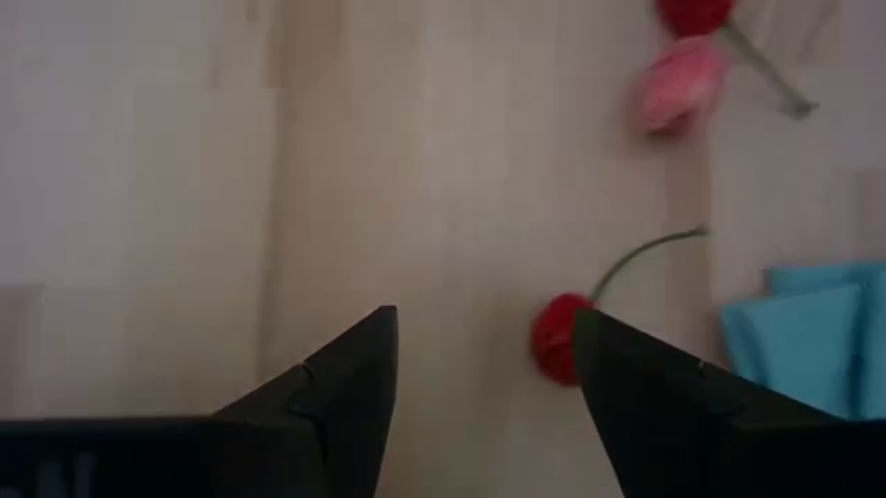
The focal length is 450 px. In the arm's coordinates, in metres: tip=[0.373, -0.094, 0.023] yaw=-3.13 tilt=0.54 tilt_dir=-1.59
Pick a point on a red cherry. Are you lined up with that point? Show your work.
Red cherry: at (557, 339)
Where the gripper would land: (479, 333)
Error right in the image: about 0.021 m
Error up in the image: about -0.002 m
Image right, in the arm's axes = (cos(yaw), sin(yaw)) = (cos(-3.13), sin(-3.13)) = (-1.000, -0.012)
Image up, in the arm's axes = (-sin(yaw), cos(yaw)) = (0.012, -1.000)
Move = error right * image right + error up * image up = 0.021 * (-1.000, -0.012) + (-0.002) * (0.012, -1.000) = (-0.021, 0.002) m
Target = tip + move = (0.373, -0.094) + (-0.021, 0.002) = (0.352, -0.092) m
Length of the move = sqrt((-0.021)^2 + 0.002^2) = 0.021 m
Lined up (within 0.02 m)? 0.021 >= 0.02, so no
